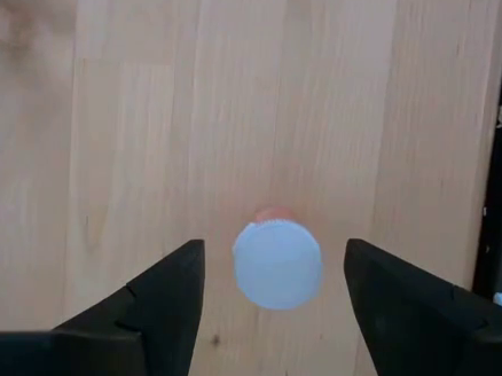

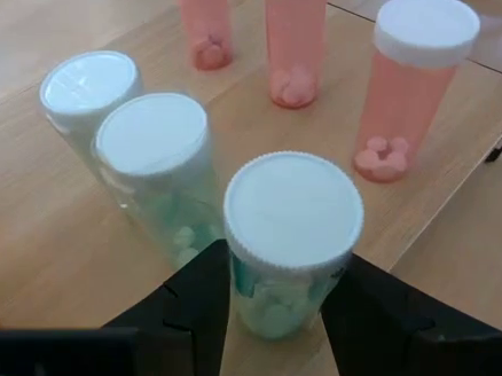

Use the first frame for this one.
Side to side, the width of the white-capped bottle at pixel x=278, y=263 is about 1.0in.
